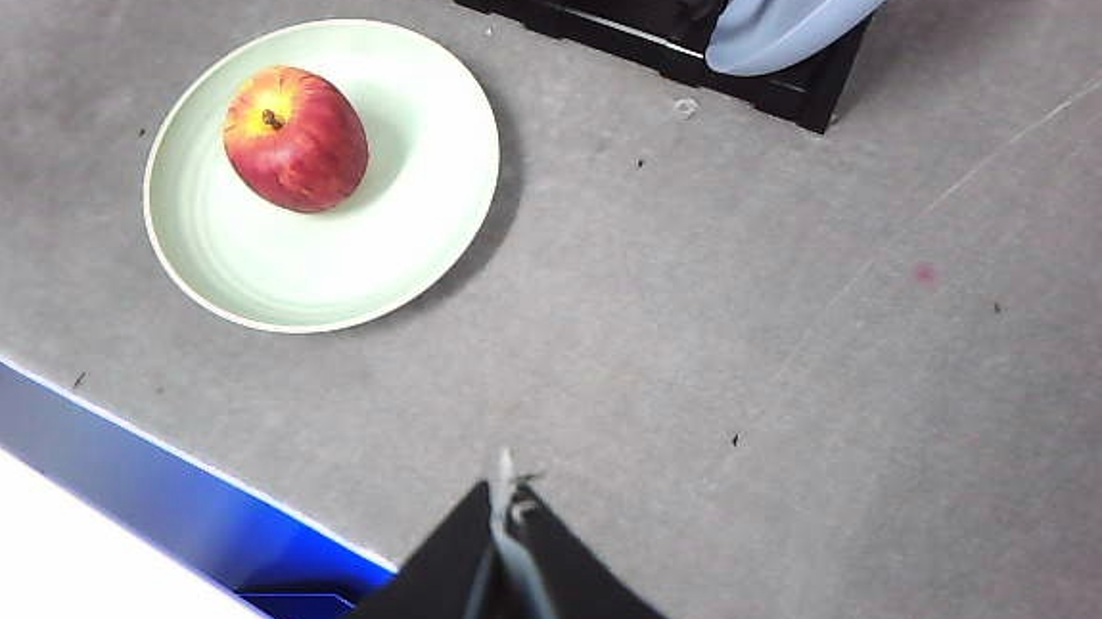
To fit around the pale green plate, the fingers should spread 203 millimetres.
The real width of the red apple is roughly 77 millimetres.
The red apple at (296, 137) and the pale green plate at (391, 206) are 75 millimetres apart.
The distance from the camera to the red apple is 434 millimetres.
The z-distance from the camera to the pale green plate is 491 millimetres.
